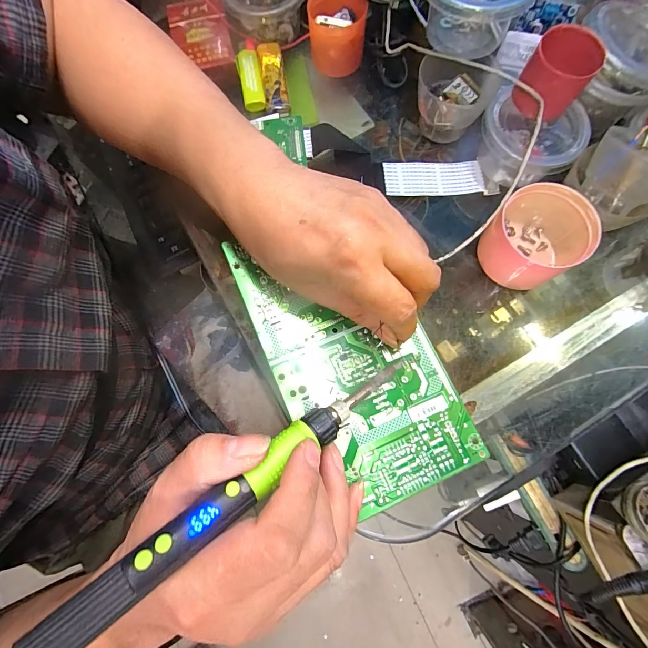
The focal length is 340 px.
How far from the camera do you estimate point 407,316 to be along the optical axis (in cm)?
19.4

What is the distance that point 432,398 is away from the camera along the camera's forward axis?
235 millimetres

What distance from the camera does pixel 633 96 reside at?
25.7cm

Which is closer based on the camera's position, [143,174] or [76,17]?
[76,17]

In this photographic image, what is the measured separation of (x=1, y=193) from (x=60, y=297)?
0.085 meters

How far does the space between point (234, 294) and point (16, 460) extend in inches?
8.19

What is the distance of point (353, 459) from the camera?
0.223 meters

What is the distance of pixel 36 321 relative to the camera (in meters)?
0.252

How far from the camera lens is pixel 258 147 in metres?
0.217

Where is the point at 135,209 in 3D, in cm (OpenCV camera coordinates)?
(-24.2, -14.7, 43.6)

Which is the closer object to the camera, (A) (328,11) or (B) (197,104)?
(B) (197,104)

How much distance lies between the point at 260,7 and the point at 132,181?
0.248 metres

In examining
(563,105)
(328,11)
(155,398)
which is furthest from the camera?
(155,398)

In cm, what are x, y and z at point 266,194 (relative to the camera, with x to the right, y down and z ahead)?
(-3.4, -7.7, 20.1)

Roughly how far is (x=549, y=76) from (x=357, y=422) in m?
0.278

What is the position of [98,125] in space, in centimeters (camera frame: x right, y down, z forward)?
(-17.7, -15.6, 26.6)

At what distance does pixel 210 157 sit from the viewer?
21.3 centimetres

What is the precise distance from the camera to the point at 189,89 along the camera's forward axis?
0.746 ft

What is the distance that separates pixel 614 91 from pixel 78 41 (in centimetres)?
39.4

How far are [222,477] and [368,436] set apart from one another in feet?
0.341

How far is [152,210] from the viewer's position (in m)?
0.431

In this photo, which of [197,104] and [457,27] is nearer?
[197,104]

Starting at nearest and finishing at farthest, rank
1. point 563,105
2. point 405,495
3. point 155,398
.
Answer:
point 405,495
point 563,105
point 155,398
